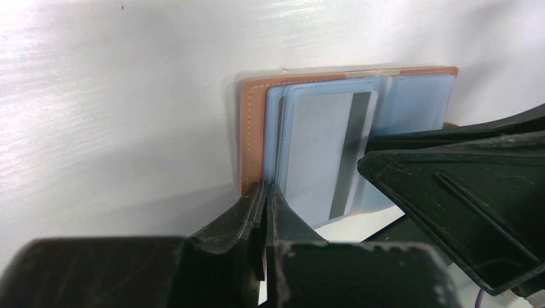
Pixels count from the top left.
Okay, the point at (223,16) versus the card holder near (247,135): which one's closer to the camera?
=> The point at (223,16).
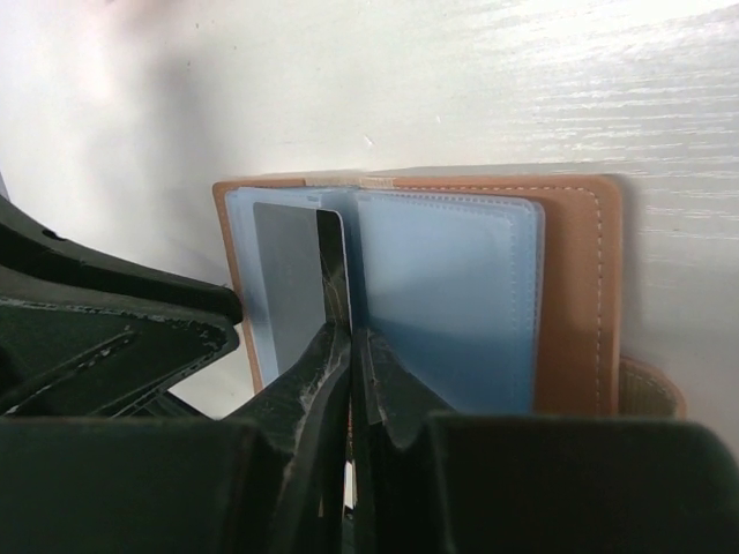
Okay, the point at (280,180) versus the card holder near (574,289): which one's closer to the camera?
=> The card holder near (574,289).
